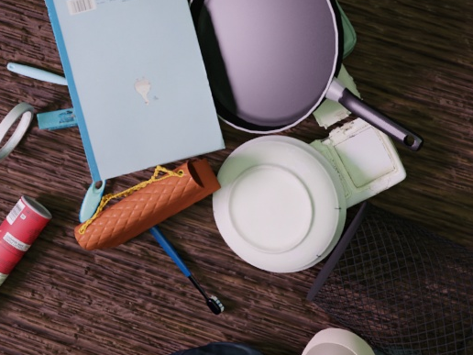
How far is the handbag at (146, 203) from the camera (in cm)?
108.5
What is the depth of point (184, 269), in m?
1.14
